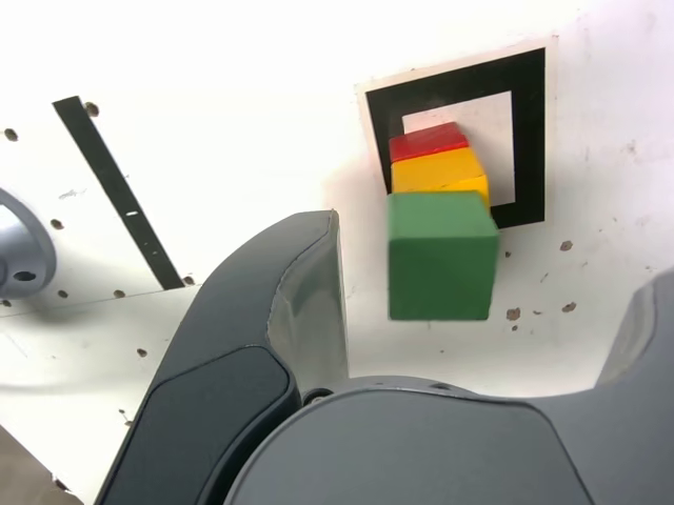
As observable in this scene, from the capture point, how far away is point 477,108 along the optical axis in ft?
0.77

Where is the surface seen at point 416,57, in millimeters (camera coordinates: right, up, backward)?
(45, 107, -223)

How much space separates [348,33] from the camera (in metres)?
0.22

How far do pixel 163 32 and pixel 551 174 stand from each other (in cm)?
24.2

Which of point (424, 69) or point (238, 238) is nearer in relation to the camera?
point (424, 69)

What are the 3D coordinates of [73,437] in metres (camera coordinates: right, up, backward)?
(-0.293, -0.207, -0.458)

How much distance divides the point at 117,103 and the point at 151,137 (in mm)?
27

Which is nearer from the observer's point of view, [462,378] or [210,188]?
[210,188]

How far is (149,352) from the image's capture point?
14.62 inches

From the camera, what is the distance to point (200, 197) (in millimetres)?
281

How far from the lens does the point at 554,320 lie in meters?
0.31

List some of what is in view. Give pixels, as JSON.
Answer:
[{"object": "green cube", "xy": [442, 255]}]

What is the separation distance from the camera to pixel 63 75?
0.804 ft

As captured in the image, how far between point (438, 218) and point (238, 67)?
0.502 ft

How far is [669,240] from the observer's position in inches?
10.55

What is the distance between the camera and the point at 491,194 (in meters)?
0.26

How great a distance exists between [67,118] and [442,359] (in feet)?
1.06

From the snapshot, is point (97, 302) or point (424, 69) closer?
point (424, 69)
